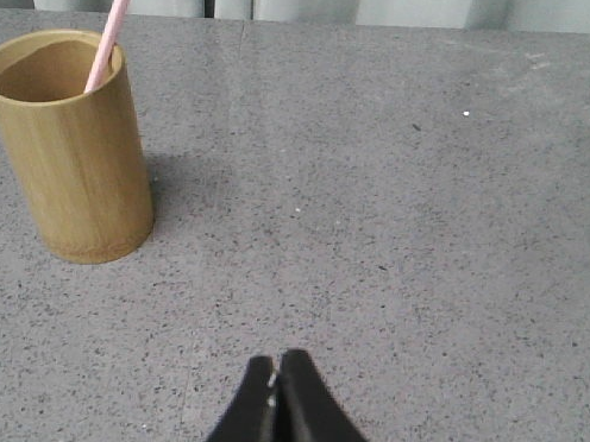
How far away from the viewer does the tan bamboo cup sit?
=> 32.0cm
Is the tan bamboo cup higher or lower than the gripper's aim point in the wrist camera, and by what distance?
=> Up: 0.9cm
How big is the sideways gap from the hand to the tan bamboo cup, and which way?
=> Left: 11.6cm
